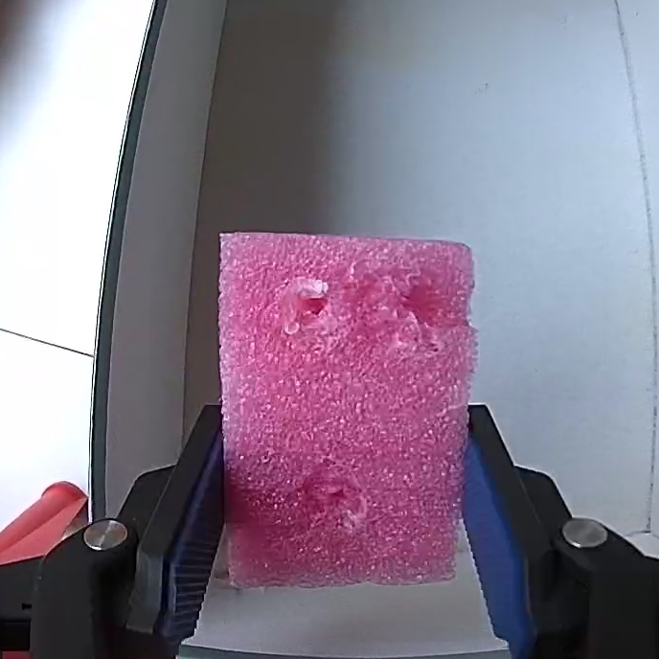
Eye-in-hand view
1. Width across the pink sponge, please. In millimeters, please.
Maybe 43 mm.
2. From this vantage point, how far off is the pink sponge? In millimeters, please.
Looks like 100 mm.
